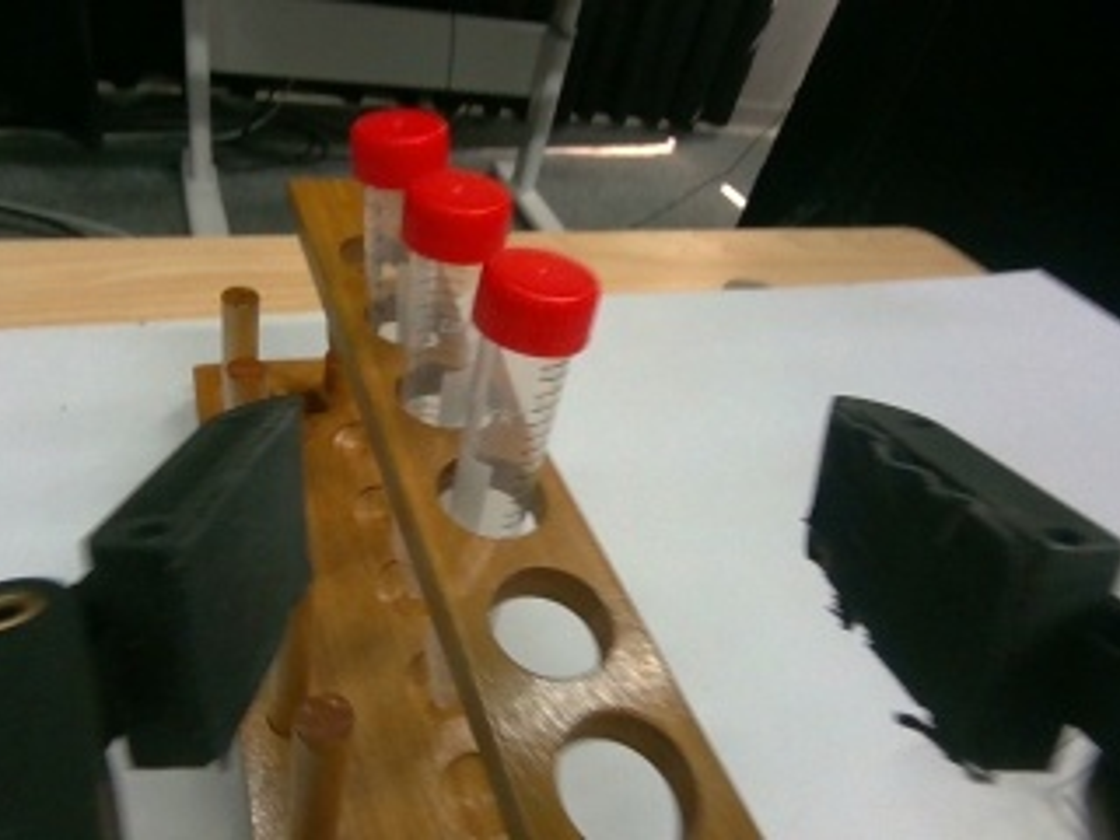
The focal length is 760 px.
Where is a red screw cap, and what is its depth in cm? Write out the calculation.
Pixel: (537, 292)
Edge pixels: (482, 288), (590, 317)
Size in the image = sqrt((590 - 482)^2 + (317 - 288)^2) = 112 px
Physical size ≈ 1.8 cm
Distance = focal length * physical size / size in the image = 760 * 1.8 / 112 = 12.2 cm
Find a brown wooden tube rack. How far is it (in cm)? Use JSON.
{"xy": [449, 778], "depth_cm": 17.9}
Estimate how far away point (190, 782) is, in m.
0.181
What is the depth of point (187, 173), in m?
1.564
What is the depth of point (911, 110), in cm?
129.4
